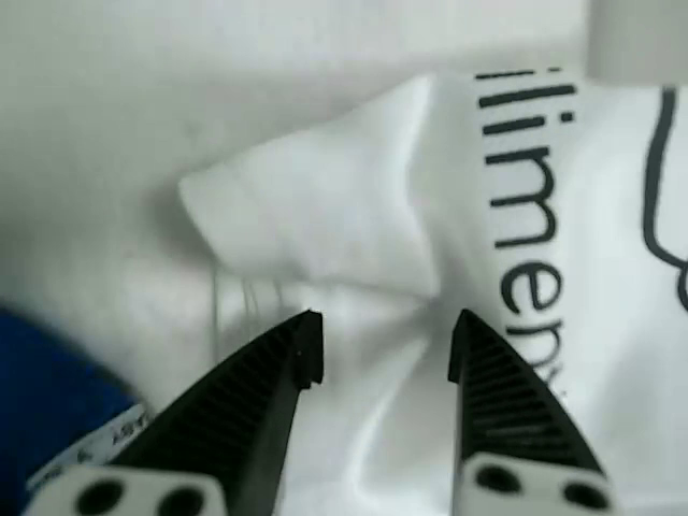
From the viewpoint of this shot, is the spot at pixel (513, 425) under 5.7 inches away?
[1] No [2] Yes

[2]

Need depth of the spot at pixel (471, 361) from the camera.
[1] 4.4 inches [2] 2.5 inches [3] 7.8 inches

[1]

Estimate, in the real 3D scene, the distance from the spot at pixel (488, 216) to the spot at pixel (341, 69).
[1] 1.4 inches [2] 2.6 inches

[2]

Depth estimate for the spot at pixel (341, 69), please.
[1] 6.2 inches [2] 3.4 inches

[1]

